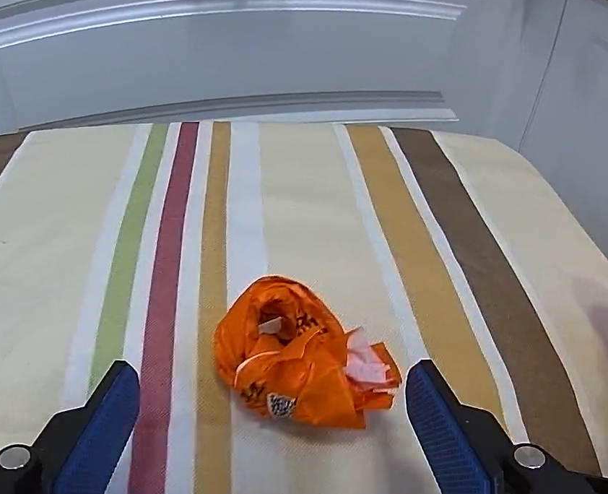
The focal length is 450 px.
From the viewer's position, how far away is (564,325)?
0.18 m

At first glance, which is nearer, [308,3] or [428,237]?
[428,237]

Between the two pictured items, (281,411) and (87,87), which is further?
(87,87)

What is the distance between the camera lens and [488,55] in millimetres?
575

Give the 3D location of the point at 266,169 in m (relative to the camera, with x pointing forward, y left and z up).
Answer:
(0.248, 0.021, 0.044)

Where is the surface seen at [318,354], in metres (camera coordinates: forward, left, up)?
(0.130, -0.005, -0.032)

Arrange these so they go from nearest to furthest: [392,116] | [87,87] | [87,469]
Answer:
[87,469]
[87,87]
[392,116]

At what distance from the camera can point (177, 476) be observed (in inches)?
4.87

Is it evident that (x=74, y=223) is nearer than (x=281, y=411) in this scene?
No

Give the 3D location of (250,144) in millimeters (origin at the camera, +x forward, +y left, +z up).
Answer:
(265, 32, 62)

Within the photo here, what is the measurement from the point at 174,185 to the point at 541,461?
0.692 ft

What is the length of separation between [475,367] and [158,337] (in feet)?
0.41

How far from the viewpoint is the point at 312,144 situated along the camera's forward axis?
0.27 meters

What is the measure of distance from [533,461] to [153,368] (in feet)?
0.42

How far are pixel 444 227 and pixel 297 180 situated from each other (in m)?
0.08

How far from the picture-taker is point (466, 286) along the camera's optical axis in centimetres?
19.3

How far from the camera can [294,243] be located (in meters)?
0.20

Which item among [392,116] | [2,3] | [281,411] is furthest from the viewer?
[392,116]

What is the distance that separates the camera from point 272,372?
12.8 cm

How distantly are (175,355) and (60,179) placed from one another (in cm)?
14.4

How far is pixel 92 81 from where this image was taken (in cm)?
45.4

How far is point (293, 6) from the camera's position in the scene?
0.46 meters

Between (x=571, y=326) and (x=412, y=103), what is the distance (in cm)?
49.5
